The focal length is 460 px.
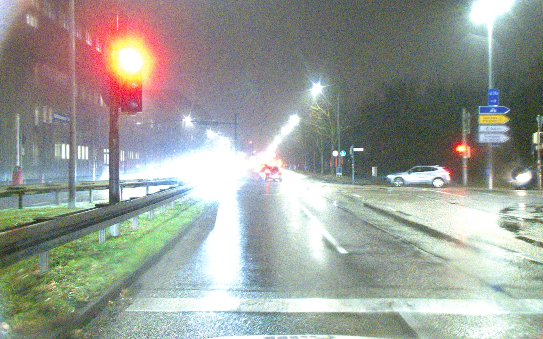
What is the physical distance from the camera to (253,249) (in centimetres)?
859

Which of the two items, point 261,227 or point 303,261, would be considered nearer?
point 303,261

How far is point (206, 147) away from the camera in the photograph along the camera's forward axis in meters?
41.8

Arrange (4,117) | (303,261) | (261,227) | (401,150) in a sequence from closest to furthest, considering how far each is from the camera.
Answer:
(303,261)
(261,227)
(4,117)
(401,150)

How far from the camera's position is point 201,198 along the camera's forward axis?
17221 millimetres

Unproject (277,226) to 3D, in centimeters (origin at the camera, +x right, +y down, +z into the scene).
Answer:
(3, 148, 1191)

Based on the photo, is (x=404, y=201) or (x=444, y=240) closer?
(x=444, y=240)

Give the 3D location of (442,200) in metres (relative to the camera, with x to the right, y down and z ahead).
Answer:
(7.00, 1.38, 19.20)

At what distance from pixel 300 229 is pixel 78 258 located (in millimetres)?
5824

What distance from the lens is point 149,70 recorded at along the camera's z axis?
8627 mm

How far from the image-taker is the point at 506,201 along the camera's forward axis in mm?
19190

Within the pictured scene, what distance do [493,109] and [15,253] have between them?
1049 inches

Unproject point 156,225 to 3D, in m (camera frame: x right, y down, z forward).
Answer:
(-2.61, 1.22, 10.00)

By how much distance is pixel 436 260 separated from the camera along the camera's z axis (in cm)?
757

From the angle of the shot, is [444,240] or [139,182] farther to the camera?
[139,182]

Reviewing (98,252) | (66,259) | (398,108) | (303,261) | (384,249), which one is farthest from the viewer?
(398,108)

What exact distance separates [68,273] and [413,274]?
15.4ft

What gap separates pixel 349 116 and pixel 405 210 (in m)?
40.5

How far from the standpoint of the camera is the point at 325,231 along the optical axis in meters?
11.0

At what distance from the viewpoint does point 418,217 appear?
45.0ft

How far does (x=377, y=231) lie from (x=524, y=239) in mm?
3112

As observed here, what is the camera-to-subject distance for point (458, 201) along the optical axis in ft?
63.2

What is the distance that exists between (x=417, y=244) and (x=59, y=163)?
5239cm
